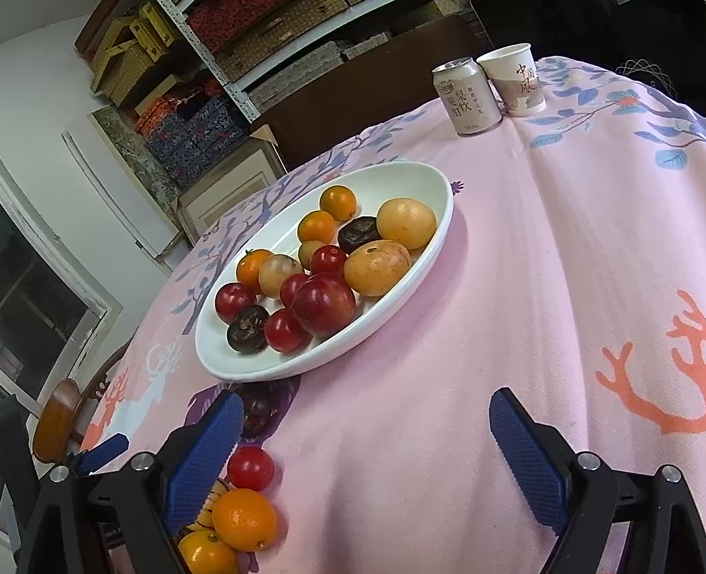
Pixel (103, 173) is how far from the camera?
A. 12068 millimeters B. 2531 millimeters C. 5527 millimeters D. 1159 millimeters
D.
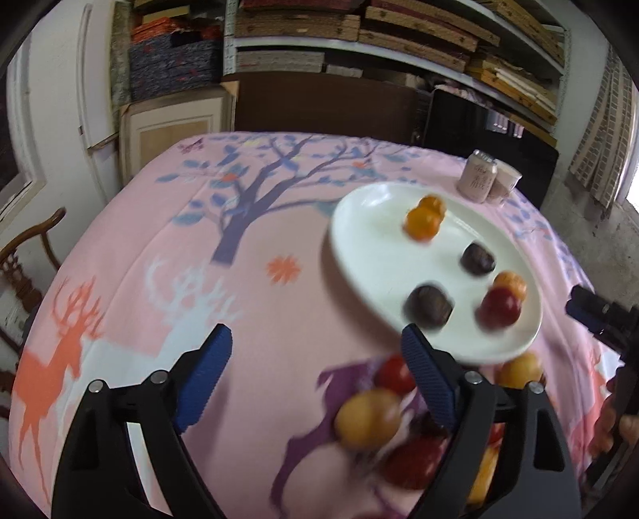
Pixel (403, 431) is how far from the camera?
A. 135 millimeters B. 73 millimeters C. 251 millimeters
A.
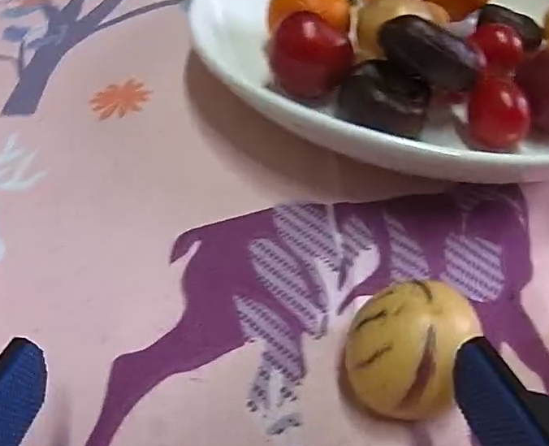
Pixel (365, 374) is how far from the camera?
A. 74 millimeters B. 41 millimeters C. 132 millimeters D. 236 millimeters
C.
